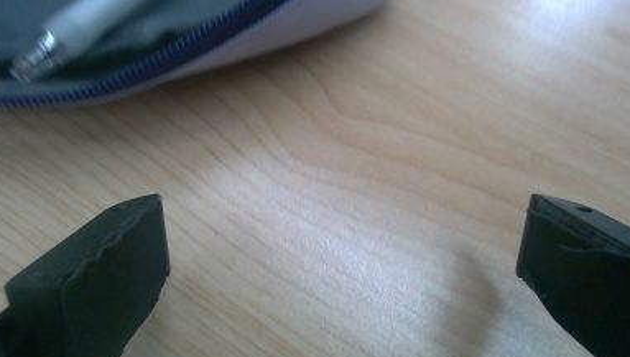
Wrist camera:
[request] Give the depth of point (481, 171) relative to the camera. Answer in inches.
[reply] 4.8
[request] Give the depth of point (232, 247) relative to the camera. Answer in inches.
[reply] 4.1
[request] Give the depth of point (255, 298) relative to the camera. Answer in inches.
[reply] 3.9
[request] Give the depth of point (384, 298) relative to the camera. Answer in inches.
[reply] 4.0
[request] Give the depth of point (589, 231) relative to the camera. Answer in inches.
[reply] 2.7
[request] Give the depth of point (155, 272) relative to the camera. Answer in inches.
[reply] 3.0
